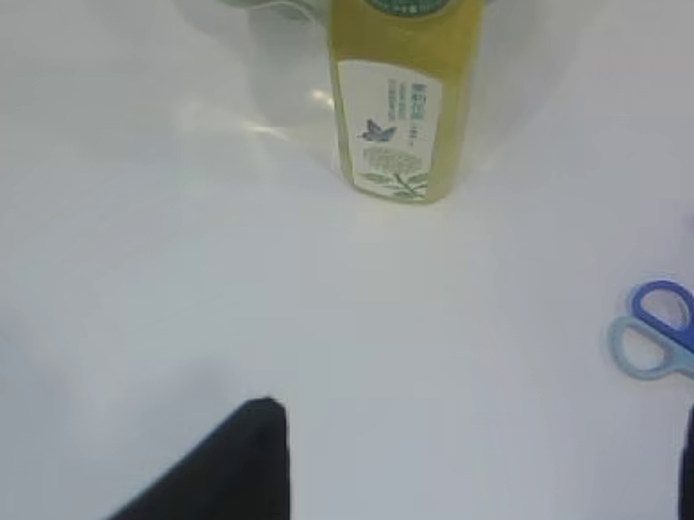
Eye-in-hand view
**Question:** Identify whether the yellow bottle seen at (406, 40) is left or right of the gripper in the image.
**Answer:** left

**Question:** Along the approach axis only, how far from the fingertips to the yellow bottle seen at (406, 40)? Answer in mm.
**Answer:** 238 millimetres

